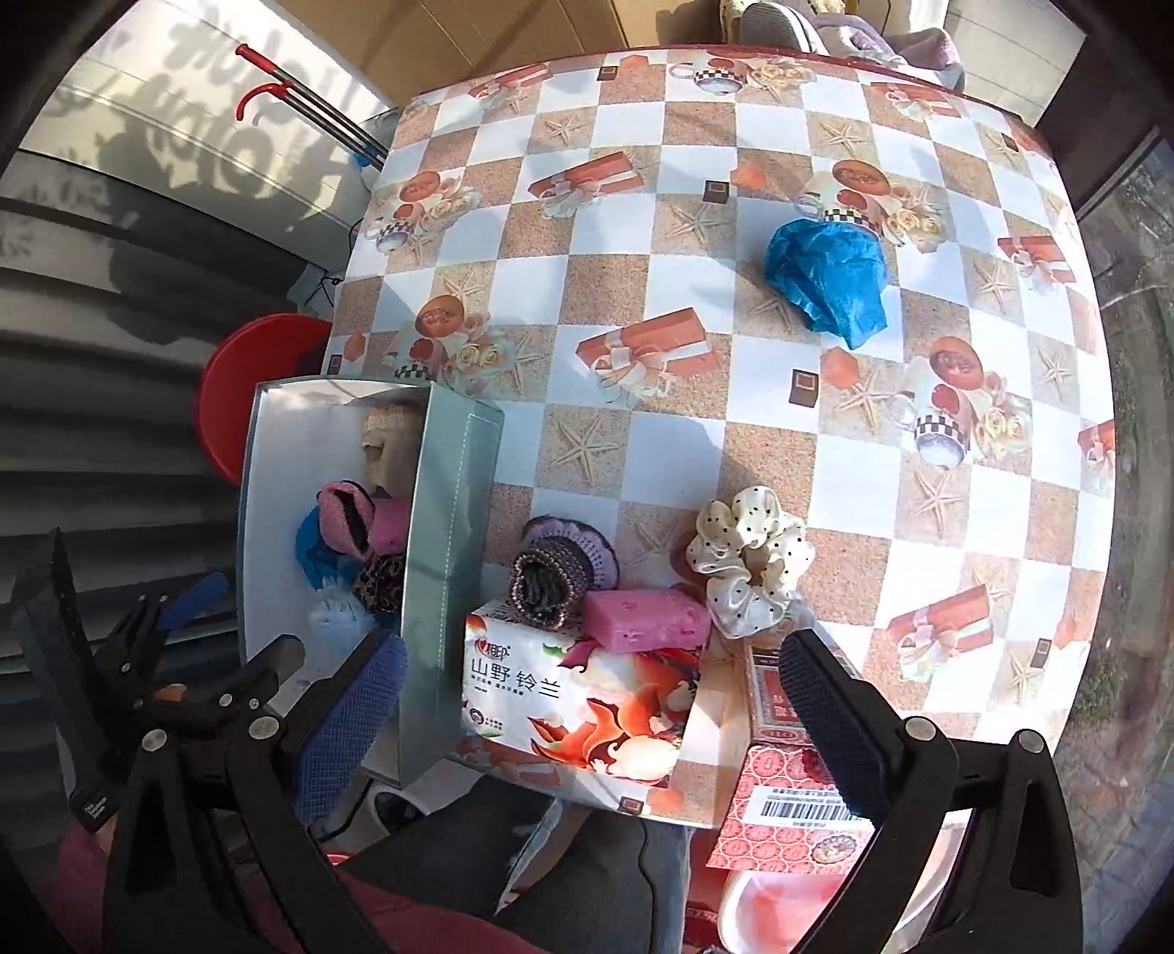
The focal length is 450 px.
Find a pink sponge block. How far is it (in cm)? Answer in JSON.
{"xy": [625, 621], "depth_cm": 24.8}
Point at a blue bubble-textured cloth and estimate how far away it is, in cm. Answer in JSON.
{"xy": [829, 269], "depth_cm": 22.5}
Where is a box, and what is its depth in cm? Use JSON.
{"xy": [307, 422], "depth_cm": 36.6}
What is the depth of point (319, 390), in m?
0.324
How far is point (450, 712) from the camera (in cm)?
32.0
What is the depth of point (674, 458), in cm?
30.8
